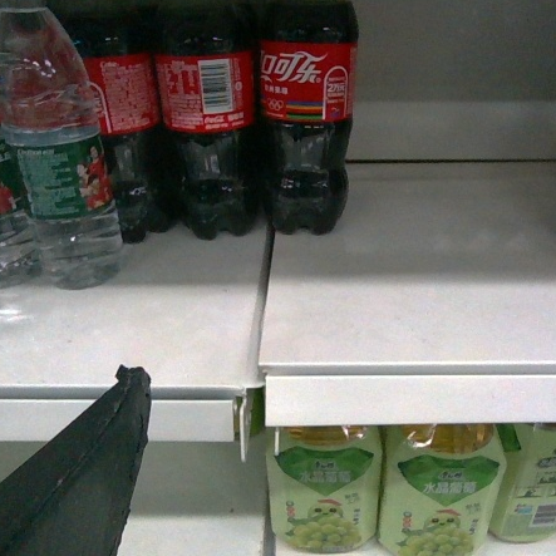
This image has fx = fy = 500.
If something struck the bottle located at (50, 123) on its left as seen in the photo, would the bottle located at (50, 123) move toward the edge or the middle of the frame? the middle
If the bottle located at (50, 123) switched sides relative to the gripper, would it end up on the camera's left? no
